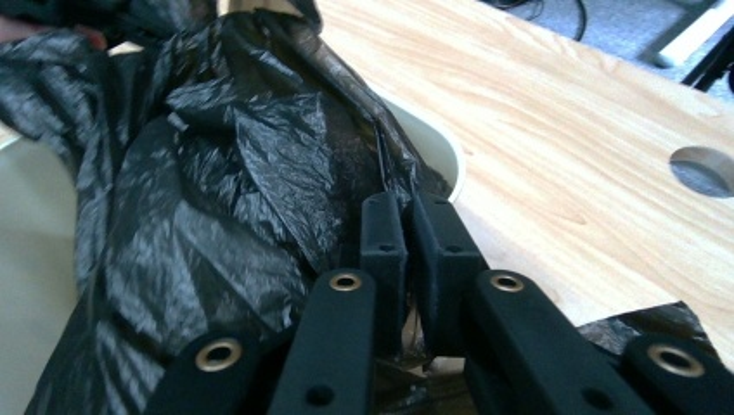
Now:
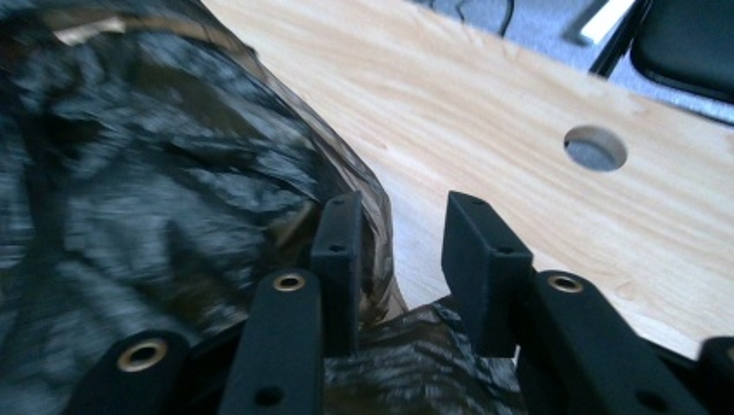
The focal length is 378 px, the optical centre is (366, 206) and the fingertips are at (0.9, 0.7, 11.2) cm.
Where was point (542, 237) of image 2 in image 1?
[645, 263]
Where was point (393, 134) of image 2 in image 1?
[481, 141]
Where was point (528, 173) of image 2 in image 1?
[629, 192]
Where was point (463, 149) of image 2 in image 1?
[554, 162]
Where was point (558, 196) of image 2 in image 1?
[663, 219]
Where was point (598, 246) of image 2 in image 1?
[712, 278]
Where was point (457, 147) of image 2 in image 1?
[549, 160]
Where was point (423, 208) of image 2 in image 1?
[512, 220]
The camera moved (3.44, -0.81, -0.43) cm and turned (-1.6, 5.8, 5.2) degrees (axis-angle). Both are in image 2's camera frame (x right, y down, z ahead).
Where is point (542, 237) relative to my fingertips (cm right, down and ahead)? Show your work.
In image 1: (645, 263)
Lens distortion: small
Corrected for the turn = (645, 263) rotated by (1.6, -5.8, -5.2) degrees = (592, 227)
Parallax in x = 592 - 542 = 50 px
Pixels from centre = 592 - 366 = 226 px
Depth = (focal length * move right - pixels from centre * move ahead) / parallax = (378 * 3.44 - 226 * (-0.43)) / 50 = (1300.32 - (-97.18)) / 50 = 1397.5 / 50 = 27.9 cm
Right of the camera ≈ 13.2 cm
Down from the camera ≈ 2.3 cm
From the fingertips = (right, down, depth) - fingertips = (13.2, 2.3, 27.9) - (0.9, 0.7, 11.2) = (12.3, 1.6, 16.7) cm
Between the fingers? no
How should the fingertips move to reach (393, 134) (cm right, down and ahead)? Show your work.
In image 1: (481, 141)
Lens distortion: small
Corrected for the turn = (481, 141) rotated by (1.6, -5.8, -5.2) degrees = (434, 124)
Parallax in x = 434 - 393 = 41 px
Pixels from centre = 434 - 366 = 68 px
Depth = (focal length * move right - pixels from centre * move ahead) / parallax = (378 * 3.44 - 68 * (-0.43)) / 41 = (1300.32 - (-29.24)) / 41 = 1329.56 / 41 = 32.4 cm
Right of the camera ≈ 2.4 cm
Down from the camera ≈ -6.3 cm
From the fingertips = (right, down, depth) - fingertips = (2.4, -6.3, 32.4) - (0.9, 0.7, 11.2) = (1.5, -7.0, 21.2) cm
Between the fingers? no
